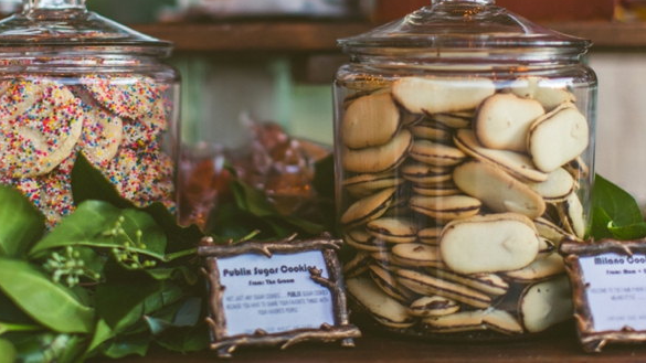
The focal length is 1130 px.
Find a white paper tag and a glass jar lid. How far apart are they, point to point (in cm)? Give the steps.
White paper tag: pixel (638, 291), depth ~ 76.3 cm
Glass jar lid: pixel (464, 24), depth ~ 77.2 cm
Difference in the image plane ~ 21.5 cm
Depth difference = 77.2 - 76.3 = 0.9 cm
Total distance = sqrt(difference in the image plane**2 + depth difference**2) = sqrt(21.5**2 + 0.9**2) = 21.5 cm
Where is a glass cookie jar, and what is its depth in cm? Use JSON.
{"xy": [464, 164], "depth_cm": 74.2}
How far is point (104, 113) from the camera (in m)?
0.818
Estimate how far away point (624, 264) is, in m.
0.770
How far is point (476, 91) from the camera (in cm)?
74.7
